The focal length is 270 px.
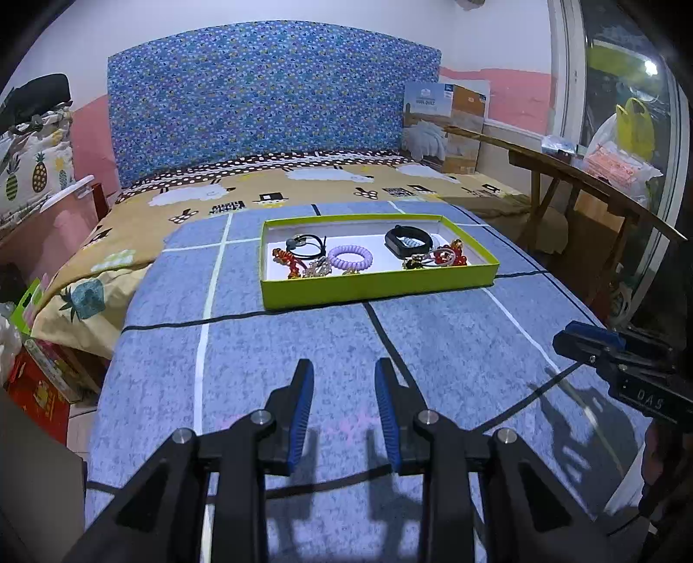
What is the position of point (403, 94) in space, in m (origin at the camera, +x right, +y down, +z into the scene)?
(0.370, -1.238, 1.243)

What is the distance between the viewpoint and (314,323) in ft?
0.781

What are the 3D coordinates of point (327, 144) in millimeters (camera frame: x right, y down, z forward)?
(-87, -862, 1329)

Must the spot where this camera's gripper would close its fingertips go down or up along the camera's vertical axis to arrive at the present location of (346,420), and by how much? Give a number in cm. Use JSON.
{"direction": "down", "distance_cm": 4.7}

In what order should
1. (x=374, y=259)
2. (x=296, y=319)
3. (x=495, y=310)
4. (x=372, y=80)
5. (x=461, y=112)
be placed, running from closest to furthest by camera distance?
(x=296, y=319) → (x=495, y=310) → (x=374, y=259) → (x=461, y=112) → (x=372, y=80)

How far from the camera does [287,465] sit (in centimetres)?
6.3

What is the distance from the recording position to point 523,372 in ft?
0.640

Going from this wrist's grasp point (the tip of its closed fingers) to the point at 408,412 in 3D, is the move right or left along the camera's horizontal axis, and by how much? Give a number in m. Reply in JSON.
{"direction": "right", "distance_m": 0.022}

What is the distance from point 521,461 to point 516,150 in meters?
0.648

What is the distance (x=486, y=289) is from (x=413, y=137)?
140.1 cm

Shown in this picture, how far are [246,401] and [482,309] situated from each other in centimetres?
24.8

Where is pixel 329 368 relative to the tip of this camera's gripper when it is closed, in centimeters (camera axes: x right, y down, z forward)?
(-1.0, 2.0, 6.9)

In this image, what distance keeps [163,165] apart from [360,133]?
111.2 centimetres

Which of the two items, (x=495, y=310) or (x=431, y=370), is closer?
(x=431, y=370)

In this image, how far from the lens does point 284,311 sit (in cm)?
24.8

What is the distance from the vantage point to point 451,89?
936 millimetres

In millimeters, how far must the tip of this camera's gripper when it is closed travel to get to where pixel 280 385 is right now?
76

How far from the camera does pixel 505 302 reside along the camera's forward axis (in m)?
0.275

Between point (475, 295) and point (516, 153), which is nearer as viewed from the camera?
point (475, 295)

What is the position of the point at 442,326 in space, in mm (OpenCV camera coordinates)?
(94, 27, 241)

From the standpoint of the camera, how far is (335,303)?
262mm

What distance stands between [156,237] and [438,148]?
4.384 ft

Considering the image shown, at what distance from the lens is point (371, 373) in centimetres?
19.7

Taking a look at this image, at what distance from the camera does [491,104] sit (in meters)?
1.082

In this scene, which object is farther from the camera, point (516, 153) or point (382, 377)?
point (516, 153)

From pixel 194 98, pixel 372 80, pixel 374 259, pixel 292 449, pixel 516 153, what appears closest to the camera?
pixel 292 449

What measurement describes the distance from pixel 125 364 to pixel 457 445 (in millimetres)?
250
